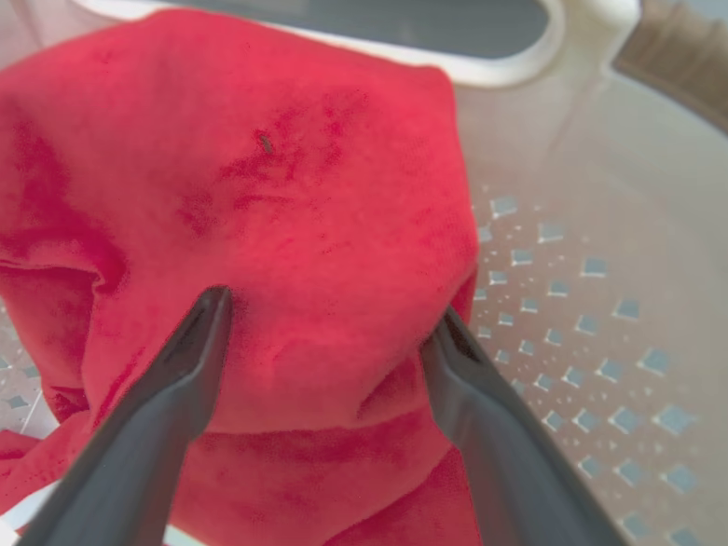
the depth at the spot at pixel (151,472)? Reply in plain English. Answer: The depth is 0.062 metres.
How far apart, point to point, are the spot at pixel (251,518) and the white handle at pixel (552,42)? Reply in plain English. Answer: Approximately 0.118 metres.
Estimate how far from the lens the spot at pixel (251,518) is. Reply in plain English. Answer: The camera is 0.107 metres from the spot at pixel (251,518).
